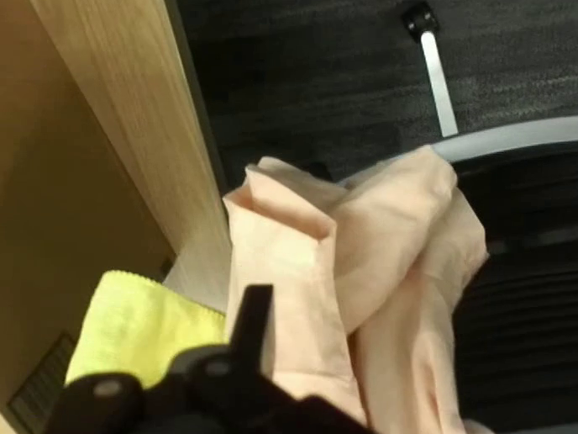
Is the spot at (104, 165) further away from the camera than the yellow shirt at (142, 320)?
Yes.
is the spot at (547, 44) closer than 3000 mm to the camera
Yes.
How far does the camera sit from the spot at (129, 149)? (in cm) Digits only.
56.8
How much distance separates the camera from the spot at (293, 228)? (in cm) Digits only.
31.5
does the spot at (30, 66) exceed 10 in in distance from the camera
Yes.
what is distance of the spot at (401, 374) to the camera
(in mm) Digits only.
270
